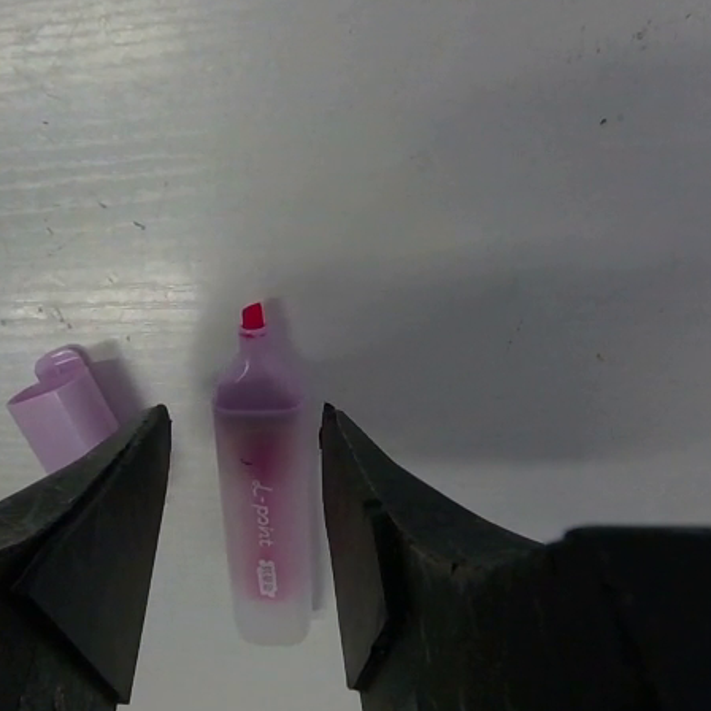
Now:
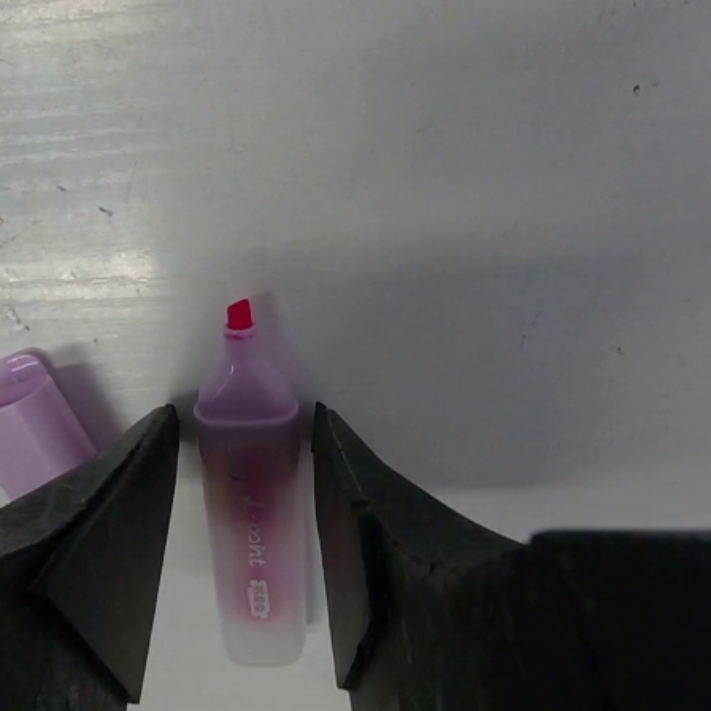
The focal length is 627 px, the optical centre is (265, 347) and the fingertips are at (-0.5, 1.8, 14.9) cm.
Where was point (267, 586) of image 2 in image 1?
[275, 566]
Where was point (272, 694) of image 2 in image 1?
[279, 674]
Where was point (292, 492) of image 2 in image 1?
[299, 477]
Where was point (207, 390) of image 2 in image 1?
[223, 383]
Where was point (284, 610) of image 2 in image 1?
[292, 589]
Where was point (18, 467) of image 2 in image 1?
[57, 449]
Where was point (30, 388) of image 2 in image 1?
[69, 378]
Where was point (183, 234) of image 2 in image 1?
[206, 246]
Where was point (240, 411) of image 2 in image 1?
[251, 402]
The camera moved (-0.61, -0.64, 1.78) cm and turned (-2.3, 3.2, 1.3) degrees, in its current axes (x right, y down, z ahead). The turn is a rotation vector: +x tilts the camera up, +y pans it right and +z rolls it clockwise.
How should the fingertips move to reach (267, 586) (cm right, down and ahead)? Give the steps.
Match in image 1: (275, 566)
Lens distortion: small
With the camera's turn undone = (275, 566) rotated by (2.3, -3.2, -1.3) degrees = (245, 538)
Parallax in y = 538 − 586 = -48 px
Pixels from centre = 538 − 347 = 191 px
Depth = (focal length × move down − pixels from centre × move ahead) / parallax = (627 × (-0.64) − 191 × 1.78) / (-48) = (-401.28 − 339.98) / (-48) = -741.26 / (-48) = 15.4 cm
Right of the camera = (x − centre x) × depth / focal length = (267 − 265) × 15.4 / 627 = 0.0 cm
Down from the camera = (y − centre y) × depth / focal length = (586 − 347) × 15.4 / 627 = 5.9 cm
Offset = (right, down, depth) − fingertips = (0.0, 5.9, 15.4) − (-0.5, 1.8, 14.9) = (0.5, 4.1, 0.5) cm
Is that point where the fingertips would close? no
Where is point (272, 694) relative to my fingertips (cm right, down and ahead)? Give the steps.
Match in image 1: (279, 674)
Lens distortion: small
With the camera's turn undone = (279, 674) rotated by (2.3, -3.2, -1.3) degrees = (251, 643)
Parallax in y = 643 − 694 = -51 px
Pixels from centre = 643 − 347 = 296 px
Depth = (focal length × move down − pixels from centre × move ahead) / parallax = (627 × (-0.64) − 296 × 1.78) / (-51) = (-401.28 − 526.88) / (-51) = -928.16 / (-51) = 18.2 cm
Right of the camera = (x − centre x) × depth / focal length = (272 − 265) × 18.2 / 627 = 0.2 cm
Down from the camera = (y − centre y) × depth / focal length = (694 − 347) × 18.2 / 627 = 10.1 cm
Offset = (right, down, depth) − fingertips = (0.2, 10.1, 18.2) − (-0.5, 1.8, 14.9) = (0.7, 8.3, 3.3) cm
Is that point where the fingertips would close? no
